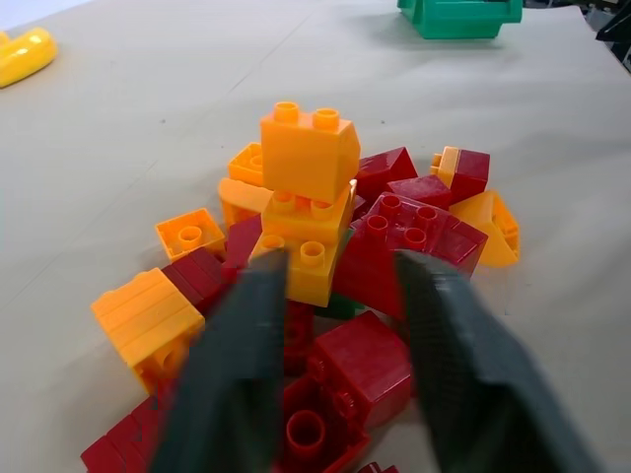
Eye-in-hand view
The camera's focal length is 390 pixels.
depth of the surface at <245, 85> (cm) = 38.5
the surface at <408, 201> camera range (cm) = 16.8
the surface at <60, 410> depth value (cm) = 15.5
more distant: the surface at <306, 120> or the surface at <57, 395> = surface at <57, 395>
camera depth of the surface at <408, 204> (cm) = 16.7
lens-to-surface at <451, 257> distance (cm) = 15.8
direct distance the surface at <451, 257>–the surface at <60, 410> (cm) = 17.0
